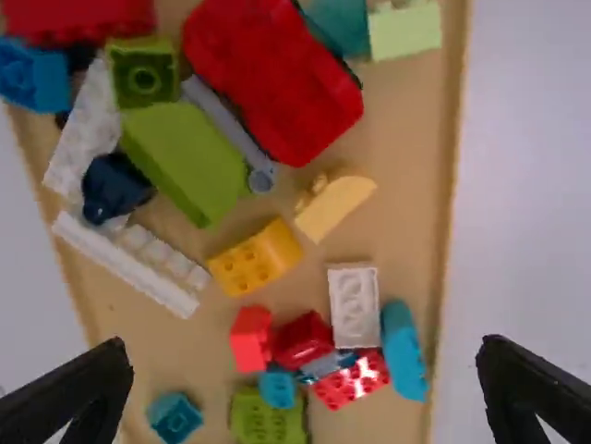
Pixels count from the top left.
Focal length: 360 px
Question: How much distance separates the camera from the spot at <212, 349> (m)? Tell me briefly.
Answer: About 0.288 m from the camera.

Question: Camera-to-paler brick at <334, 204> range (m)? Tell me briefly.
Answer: Depth: 0.199 m.

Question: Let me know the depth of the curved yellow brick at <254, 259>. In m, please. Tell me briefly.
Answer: 0.229 m from the camera.

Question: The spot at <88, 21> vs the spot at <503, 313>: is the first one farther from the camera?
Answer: no

